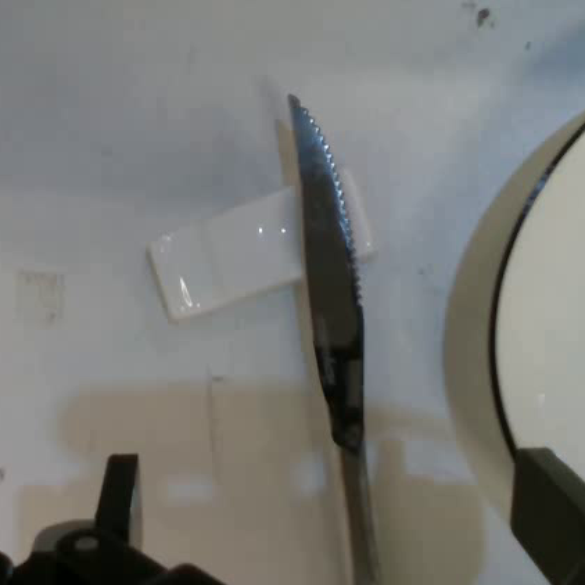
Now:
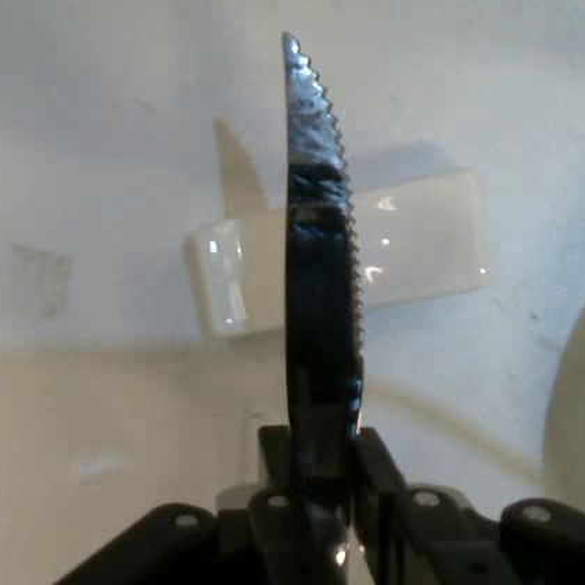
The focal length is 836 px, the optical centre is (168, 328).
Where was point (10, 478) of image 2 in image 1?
[36, 451]
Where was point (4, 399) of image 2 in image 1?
[25, 390]
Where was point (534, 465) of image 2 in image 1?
[438, 389]
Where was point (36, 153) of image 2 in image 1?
[26, 198]
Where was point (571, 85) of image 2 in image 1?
[426, 89]
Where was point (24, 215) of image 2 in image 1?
[23, 247]
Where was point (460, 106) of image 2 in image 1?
[342, 118]
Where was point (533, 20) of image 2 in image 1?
[389, 43]
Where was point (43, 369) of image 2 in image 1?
[51, 363]
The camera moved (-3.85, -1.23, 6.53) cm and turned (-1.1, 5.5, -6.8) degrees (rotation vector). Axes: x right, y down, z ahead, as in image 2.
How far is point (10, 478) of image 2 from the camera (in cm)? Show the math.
Match in image 1: (36, 451)
Lens distortion: small
Without the rotation = (36, 451) rotated by (1.1, -5.5, 6.8) degrees = (-60, 415)
Parallax in x = -60 - 10 = -70 px
Pixels from centre = -60 - 168 = -228 px
Depth = (focal length · move right - pixels from centre · move ahead) / parallax = (836 · (-3.85) - (-228) · 6.53) / (-70) = (-3218.6 - (-1488.84)) / (-70) = -1729.76 / (-70) = 24.7 cm
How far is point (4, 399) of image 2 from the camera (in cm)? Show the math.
Match in image 1: (25, 390)
Lens distortion: small
Without the rotation = (25, 390) rotated by (1.1, -5.5, 6.8) degrees = (-64, 353)
Parallax in x = -64 - 4 = -68 px
Pixels from centre = -64 - 168 = -232 px
Depth = (focal length · move right - pixels from centre · move ahead) / parallax = (836 · (-3.85) - (-232) · 6.53) / (-68) = (-3218.6 - (-1514.96)) / (-68) = -1703.64 / (-68) = 25.1 cm
